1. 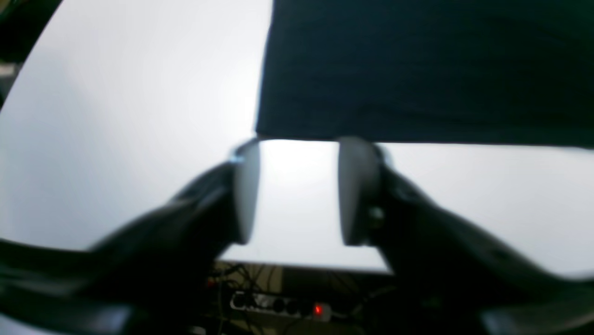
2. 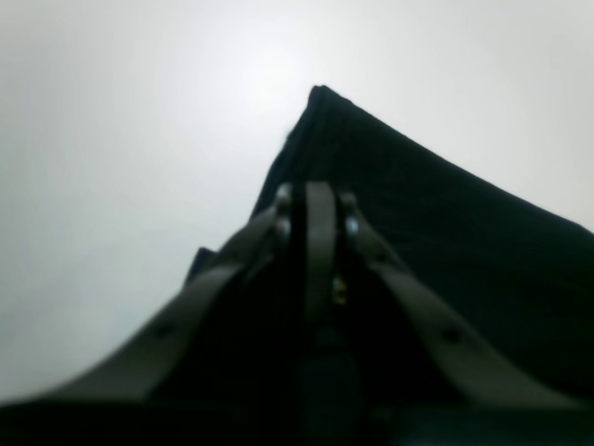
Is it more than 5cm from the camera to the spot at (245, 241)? yes
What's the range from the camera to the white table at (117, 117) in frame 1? about 25.5cm
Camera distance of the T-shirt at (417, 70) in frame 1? about 26.4cm
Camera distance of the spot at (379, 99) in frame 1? about 25.3cm
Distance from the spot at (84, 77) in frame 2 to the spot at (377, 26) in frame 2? about 14.1cm
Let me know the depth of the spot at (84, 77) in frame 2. about 14.4cm
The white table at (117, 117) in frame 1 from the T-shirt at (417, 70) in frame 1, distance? about 31.5cm
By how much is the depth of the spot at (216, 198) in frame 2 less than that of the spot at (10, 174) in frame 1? 8.3cm
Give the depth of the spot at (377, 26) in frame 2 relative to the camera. about 17.4cm
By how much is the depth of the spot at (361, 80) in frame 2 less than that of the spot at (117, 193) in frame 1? 5.4cm
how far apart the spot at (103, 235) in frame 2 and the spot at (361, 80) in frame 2 about 14.1cm
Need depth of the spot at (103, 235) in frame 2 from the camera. about 14.3cm
